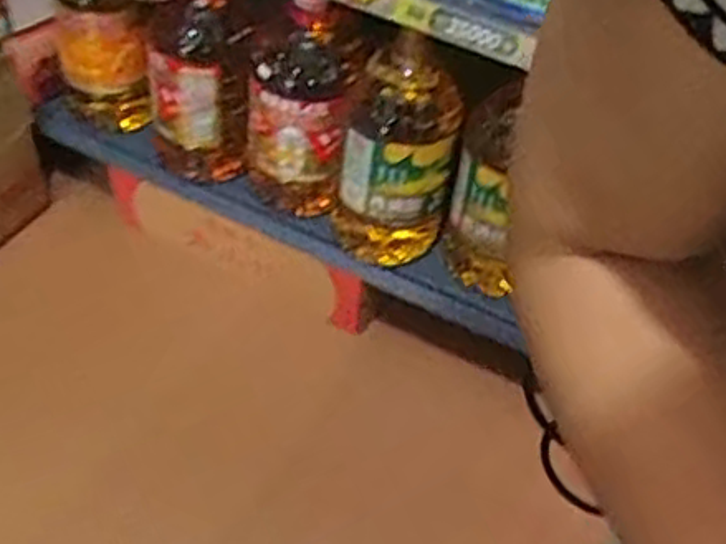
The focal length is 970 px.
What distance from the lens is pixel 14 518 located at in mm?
1412

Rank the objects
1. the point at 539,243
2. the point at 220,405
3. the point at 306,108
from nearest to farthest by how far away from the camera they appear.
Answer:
the point at 539,243 < the point at 306,108 < the point at 220,405

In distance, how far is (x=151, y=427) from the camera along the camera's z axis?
1.49m

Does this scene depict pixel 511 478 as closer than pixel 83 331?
Yes

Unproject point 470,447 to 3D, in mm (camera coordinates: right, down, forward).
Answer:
(153, 250, 1376)

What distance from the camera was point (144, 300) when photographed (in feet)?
5.12

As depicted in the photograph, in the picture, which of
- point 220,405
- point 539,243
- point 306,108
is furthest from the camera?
point 220,405

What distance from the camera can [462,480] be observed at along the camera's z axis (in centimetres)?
135.7

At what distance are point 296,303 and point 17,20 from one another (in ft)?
2.14

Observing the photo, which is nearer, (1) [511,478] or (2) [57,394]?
(1) [511,478]

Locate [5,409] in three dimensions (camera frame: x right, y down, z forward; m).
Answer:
(-0.552, 0.212, 1.486)

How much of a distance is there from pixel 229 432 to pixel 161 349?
0.18 meters

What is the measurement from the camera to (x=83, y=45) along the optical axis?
1.45m

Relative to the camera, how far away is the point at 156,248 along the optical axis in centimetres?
157.9

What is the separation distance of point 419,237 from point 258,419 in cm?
37.1

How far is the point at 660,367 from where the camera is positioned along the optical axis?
341mm

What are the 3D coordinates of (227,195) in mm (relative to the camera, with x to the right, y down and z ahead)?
(-205, -114, 1470)

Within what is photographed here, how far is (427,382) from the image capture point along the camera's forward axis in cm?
143.1

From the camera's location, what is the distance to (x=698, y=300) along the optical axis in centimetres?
34.5

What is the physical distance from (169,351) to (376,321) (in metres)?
0.33

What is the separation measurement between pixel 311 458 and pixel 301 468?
0.02m

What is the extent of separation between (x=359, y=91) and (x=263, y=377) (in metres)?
0.46
